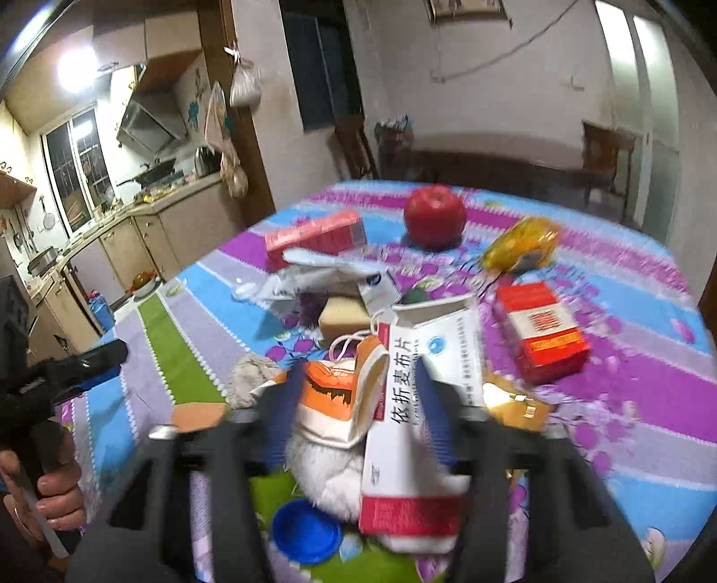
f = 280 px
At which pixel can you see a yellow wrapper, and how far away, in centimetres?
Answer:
<522, 245>, 27.3 cm
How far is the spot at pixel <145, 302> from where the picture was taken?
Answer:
Maybe 38.7 cm.
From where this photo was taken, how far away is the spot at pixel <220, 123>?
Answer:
Its depth is about 116.7 cm.
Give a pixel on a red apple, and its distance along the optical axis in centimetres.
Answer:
<435, 215>, 32.5 cm
